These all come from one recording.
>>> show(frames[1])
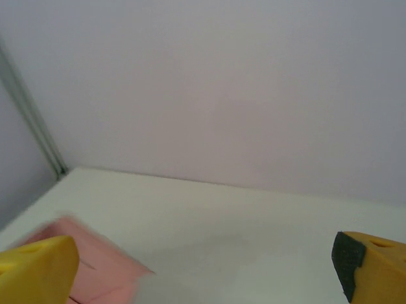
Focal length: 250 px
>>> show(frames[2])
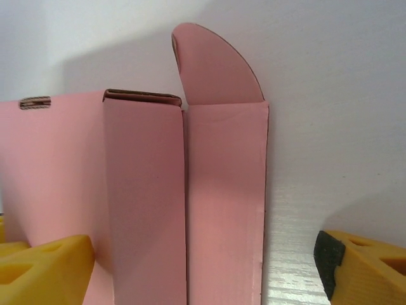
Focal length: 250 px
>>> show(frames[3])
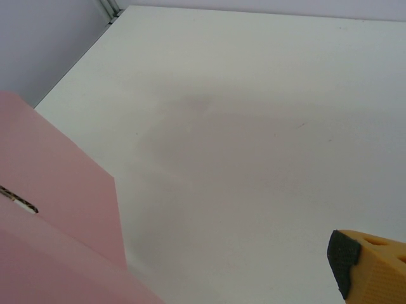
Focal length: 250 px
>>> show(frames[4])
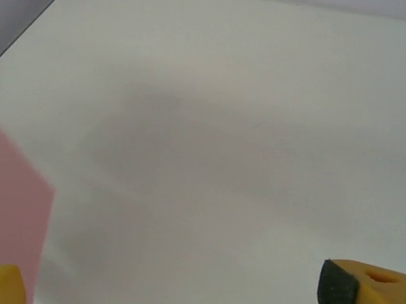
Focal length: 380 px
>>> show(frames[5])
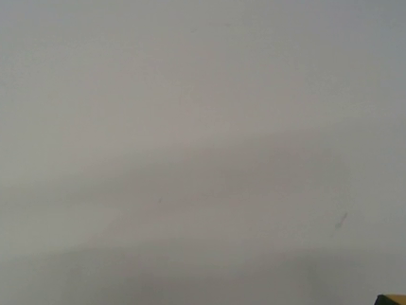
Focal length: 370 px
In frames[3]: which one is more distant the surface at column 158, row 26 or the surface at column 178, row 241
The surface at column 158, row 26
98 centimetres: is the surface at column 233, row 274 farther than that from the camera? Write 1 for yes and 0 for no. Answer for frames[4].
0
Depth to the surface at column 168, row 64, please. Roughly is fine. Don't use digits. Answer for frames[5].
Twenty-seven centimetres
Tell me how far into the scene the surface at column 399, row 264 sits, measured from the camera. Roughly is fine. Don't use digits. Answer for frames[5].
Seventeen centimetres
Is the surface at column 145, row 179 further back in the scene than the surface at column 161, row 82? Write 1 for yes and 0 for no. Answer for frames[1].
1
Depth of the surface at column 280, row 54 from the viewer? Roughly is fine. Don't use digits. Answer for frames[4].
Fifty-three centimetres
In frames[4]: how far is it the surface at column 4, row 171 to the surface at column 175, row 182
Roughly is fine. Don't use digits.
Twenty-two centimetres
